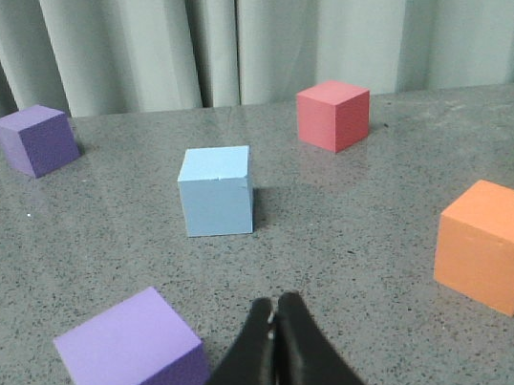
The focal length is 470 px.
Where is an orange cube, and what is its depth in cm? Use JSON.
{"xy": [498, 230], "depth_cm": 30.8}
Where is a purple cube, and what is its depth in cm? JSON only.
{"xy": [135, 359], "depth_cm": 24.6}
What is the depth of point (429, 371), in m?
0.30
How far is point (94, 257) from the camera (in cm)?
41.8
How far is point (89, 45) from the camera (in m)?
0.67
